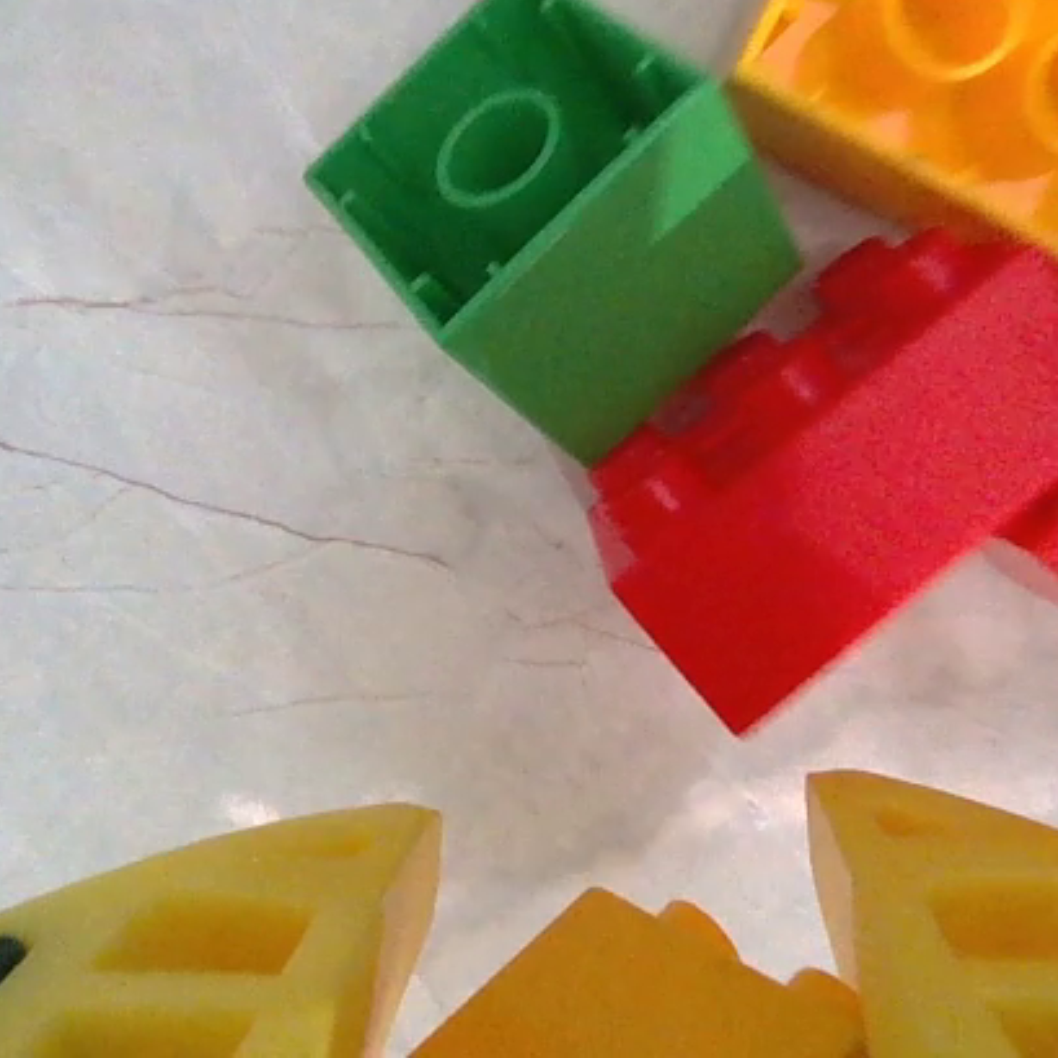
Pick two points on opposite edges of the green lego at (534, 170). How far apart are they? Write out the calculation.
Real size ≈ 4.1 cm
Edge pixels: (424, 58), (712, 351)
Size in the image = √((712 − 424)² + (351 − 58)²) = 411 px
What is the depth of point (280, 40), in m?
0.109
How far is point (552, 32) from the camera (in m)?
0.100
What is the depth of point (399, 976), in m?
0.079
